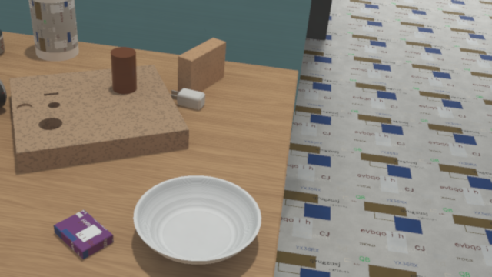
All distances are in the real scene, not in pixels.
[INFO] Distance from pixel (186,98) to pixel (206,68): 2.7 inches
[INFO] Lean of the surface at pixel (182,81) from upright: 0 degrees
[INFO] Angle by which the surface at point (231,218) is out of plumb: 57 degrees
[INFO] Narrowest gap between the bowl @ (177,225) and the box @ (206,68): 9.1 inches
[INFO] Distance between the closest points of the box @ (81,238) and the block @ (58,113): 3.9 inches
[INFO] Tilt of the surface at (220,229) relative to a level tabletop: 0 degrees
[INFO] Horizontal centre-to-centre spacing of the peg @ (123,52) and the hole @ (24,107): 5.4 inches
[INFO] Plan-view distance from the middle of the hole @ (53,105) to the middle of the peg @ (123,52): 4.0 inches
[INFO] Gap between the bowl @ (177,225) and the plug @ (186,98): 7.7 inches
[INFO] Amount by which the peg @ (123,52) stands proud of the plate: 2.2 inches
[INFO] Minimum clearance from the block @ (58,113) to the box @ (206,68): 1.0 inches
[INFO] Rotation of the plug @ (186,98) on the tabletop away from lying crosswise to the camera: 18 degrees
